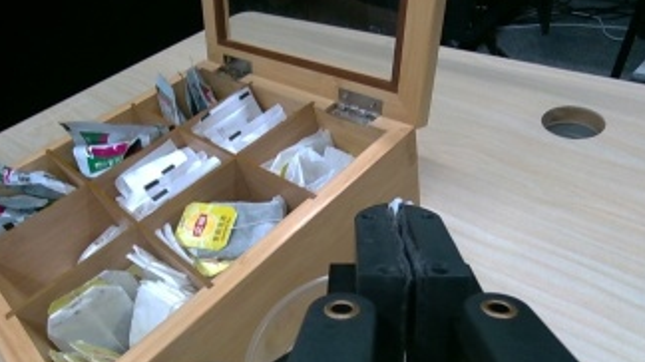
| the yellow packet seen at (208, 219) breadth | 3.1 cm |
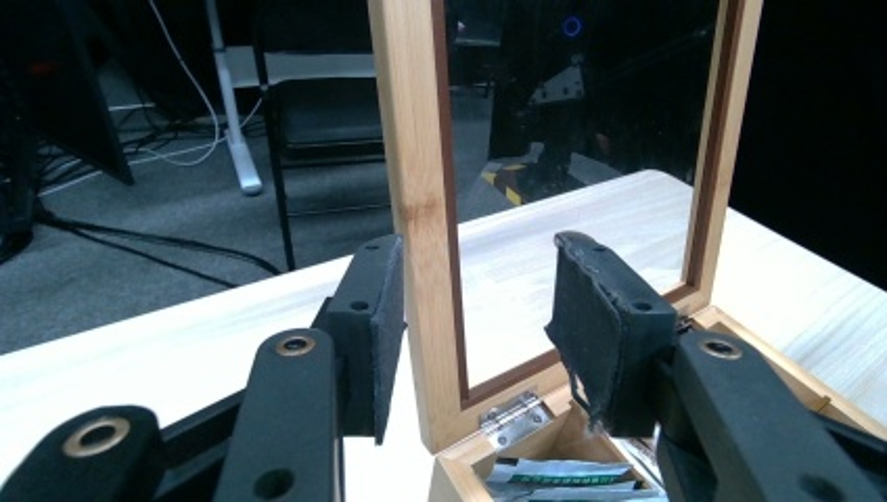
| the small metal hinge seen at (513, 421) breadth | 1.7 cm |
